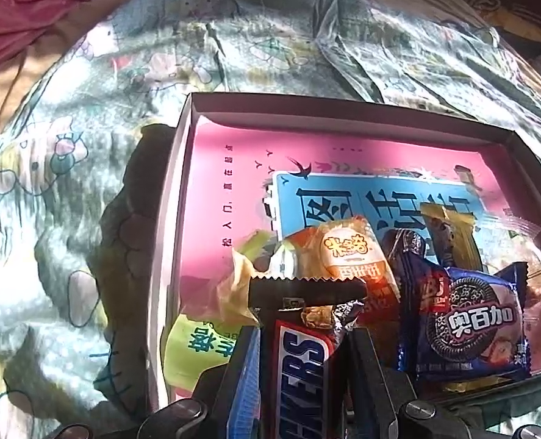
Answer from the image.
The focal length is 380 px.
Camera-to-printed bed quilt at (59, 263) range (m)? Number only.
0.198
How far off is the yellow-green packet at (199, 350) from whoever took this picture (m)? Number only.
0.157
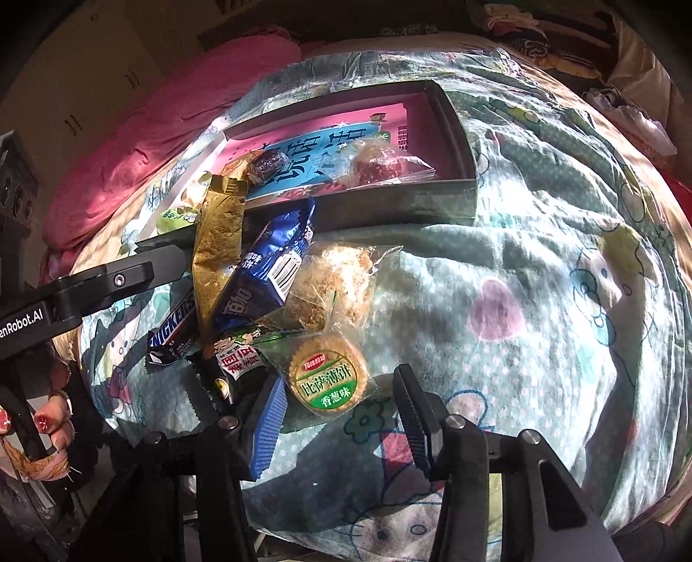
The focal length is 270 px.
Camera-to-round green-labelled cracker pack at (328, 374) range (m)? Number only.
0.106
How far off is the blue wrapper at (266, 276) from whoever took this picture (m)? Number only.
0.113
